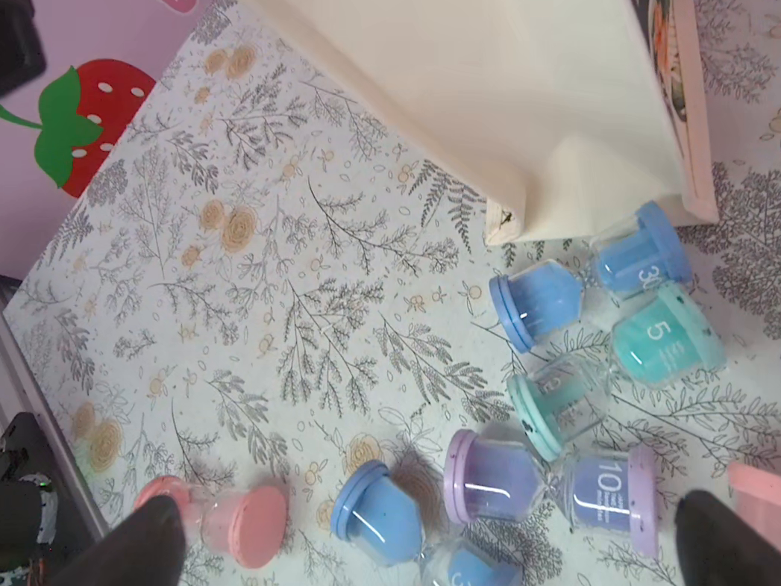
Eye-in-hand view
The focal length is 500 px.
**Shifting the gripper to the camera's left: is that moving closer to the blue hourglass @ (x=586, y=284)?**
No.

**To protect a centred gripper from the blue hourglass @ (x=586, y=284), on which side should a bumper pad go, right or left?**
Right.

